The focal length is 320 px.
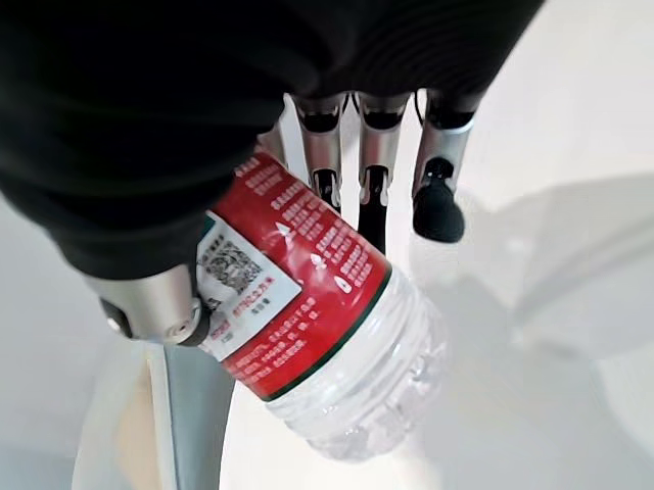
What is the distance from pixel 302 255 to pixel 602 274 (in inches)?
5.39

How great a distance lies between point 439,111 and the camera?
106 mm

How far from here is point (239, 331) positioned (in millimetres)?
103

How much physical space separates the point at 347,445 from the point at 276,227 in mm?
81

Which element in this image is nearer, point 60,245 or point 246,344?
point 60,245

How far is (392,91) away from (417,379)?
90mm

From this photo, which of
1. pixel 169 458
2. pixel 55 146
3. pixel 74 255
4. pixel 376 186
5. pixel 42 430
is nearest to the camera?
pixel 55 146

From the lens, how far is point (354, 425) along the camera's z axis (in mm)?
110

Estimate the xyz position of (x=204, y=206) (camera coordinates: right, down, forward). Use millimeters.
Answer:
(-21, -10, 62)

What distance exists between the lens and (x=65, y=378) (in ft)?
2.801

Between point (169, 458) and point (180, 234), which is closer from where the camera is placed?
point (180, 234)

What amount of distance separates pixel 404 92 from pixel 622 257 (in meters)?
0.133

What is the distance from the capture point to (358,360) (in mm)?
102

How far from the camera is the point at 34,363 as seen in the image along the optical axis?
932 mm

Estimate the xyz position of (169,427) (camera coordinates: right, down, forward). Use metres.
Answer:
(-0.239, 0.281, 0.539)

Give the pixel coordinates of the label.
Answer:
(295, 276)

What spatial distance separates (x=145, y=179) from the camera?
0.153 feet

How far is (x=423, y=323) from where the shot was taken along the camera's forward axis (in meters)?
0.115
